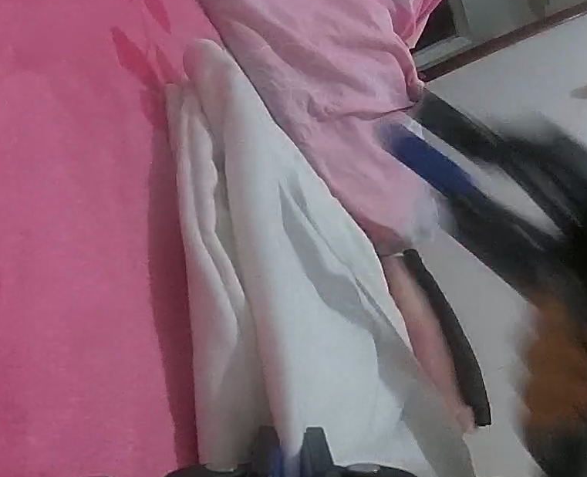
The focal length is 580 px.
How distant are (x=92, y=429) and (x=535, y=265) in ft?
0.797

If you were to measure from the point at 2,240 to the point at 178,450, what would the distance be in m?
0.075

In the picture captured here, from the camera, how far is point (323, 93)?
0.673m

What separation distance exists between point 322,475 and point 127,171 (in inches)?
5.78

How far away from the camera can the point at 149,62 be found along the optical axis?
0.318 meters

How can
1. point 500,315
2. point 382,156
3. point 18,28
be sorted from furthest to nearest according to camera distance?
point 500,315, point 382,156, point 18,28

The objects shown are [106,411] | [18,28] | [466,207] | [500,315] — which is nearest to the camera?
[106,411]

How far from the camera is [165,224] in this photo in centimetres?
22.1

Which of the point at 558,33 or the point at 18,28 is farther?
the point at 558,33

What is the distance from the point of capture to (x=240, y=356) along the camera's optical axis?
0.175m

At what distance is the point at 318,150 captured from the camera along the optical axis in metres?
0.690

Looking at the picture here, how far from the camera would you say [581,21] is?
2.234m

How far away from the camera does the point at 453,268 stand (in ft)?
6.279

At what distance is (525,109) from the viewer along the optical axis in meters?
2.119

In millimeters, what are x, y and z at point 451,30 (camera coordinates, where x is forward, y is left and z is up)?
(2670, -780, 1051)

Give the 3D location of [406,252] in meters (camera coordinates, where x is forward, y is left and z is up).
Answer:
(0.959, -0.190, -0.021)

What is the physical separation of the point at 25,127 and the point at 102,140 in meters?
0.053

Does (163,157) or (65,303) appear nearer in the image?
(65,303)

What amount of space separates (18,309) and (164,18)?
348 mm

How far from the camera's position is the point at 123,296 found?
0.166 m

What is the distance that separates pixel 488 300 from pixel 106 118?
5.764 ft

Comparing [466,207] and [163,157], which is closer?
[163,157]

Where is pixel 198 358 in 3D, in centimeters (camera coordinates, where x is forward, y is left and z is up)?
(17.4, 3.0, -3.7)
